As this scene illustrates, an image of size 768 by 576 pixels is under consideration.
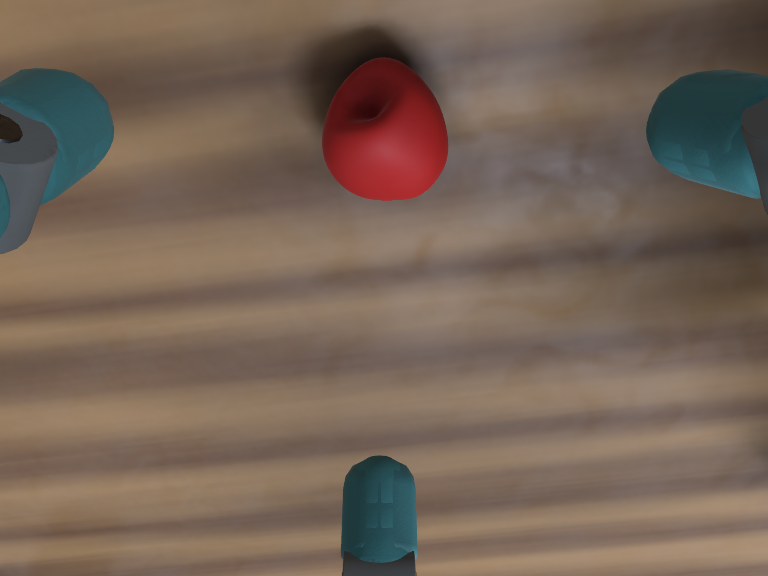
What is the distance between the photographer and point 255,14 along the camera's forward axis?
23.8 cm

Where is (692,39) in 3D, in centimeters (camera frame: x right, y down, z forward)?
(10.8, -8.7, 24.3)

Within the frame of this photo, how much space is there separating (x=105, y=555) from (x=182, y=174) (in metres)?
0.268

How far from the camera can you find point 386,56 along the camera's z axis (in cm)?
24.7

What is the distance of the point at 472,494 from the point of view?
1.268 feet

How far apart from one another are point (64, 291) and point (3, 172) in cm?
21.3

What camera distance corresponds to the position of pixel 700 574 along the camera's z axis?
43.2 cm

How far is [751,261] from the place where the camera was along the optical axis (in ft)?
0.976

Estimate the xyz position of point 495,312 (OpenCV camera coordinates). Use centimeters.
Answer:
(5.0, 1.1, 31.3)

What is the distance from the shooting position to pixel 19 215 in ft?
0.386

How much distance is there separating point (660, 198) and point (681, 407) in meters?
0.124

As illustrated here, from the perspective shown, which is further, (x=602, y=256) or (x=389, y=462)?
(x=602, y=256)

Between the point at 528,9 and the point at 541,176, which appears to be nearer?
the point at 528,9

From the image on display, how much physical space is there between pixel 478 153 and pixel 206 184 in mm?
108

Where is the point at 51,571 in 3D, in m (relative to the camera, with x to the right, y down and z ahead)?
(-0.205, 0.175, 0.428)

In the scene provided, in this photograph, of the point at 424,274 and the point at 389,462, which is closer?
the point at 389,462

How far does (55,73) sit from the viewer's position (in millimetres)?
135

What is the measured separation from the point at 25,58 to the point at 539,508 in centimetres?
33.3

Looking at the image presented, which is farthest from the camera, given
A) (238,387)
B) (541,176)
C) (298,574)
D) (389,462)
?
(298,574)

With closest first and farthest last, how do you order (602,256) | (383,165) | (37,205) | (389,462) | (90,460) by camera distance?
(37,205), (389,462), (383,165), (602,256), (90,460)

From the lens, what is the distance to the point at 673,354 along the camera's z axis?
0.328 m

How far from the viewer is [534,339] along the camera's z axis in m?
0.322

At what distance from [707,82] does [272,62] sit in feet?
0.523
